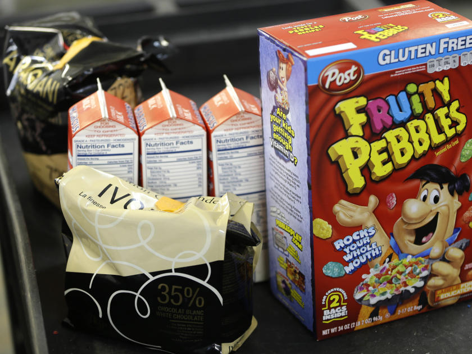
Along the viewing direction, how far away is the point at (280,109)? The depth is 103.3 cm.
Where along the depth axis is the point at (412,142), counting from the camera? About 103.5 cm from the camera.
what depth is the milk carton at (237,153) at 111.4 cm, roughly.
